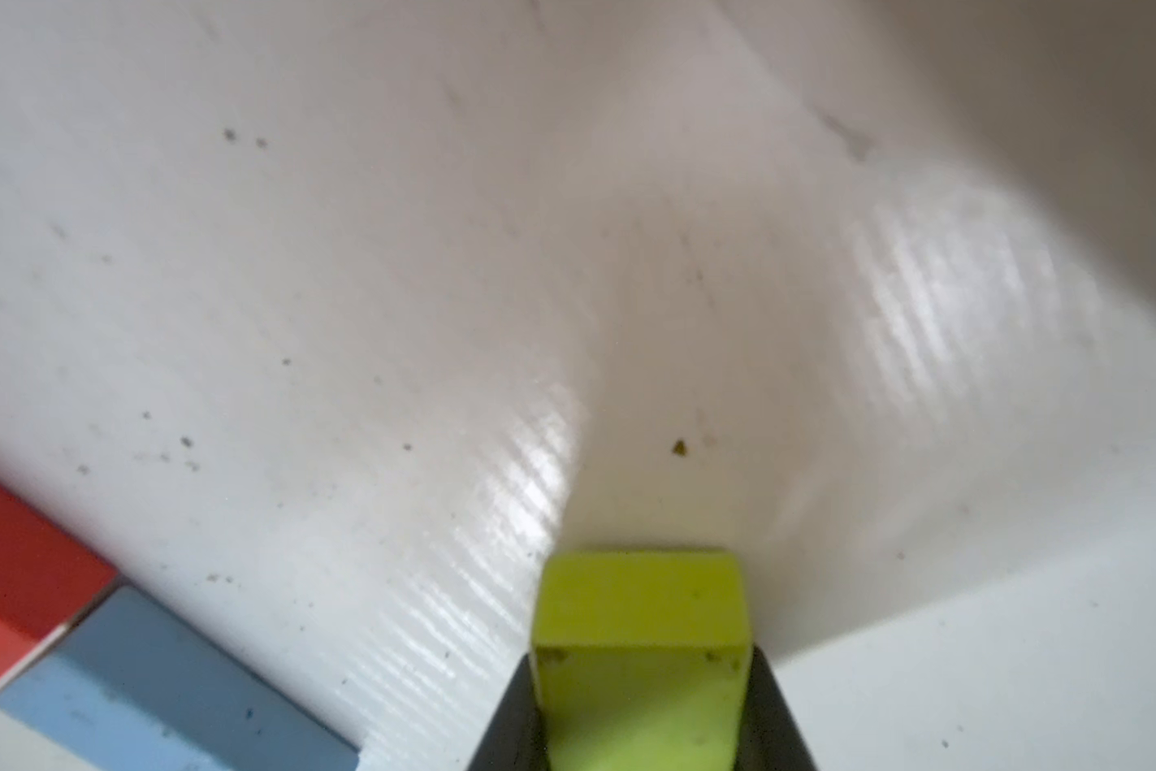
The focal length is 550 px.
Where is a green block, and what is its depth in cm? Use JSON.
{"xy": [642, 638], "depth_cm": 7.4}
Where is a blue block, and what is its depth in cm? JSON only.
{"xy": [139, 695], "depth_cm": 9.9}
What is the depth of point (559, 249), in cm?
6.6
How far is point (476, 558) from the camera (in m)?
0.09
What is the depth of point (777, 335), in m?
0.07
